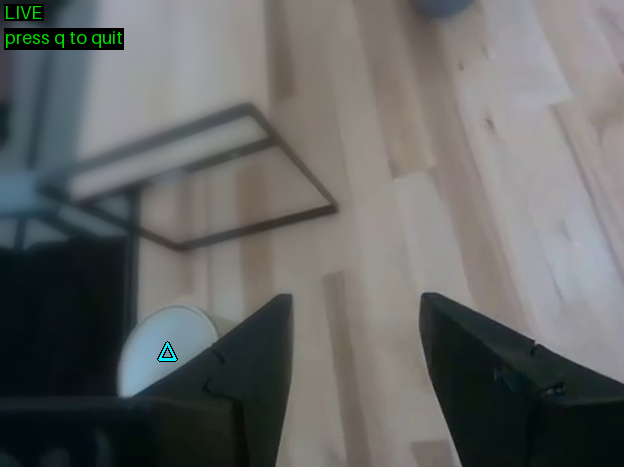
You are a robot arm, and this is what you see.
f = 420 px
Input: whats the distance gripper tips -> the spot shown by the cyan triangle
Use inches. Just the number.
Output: 11.1
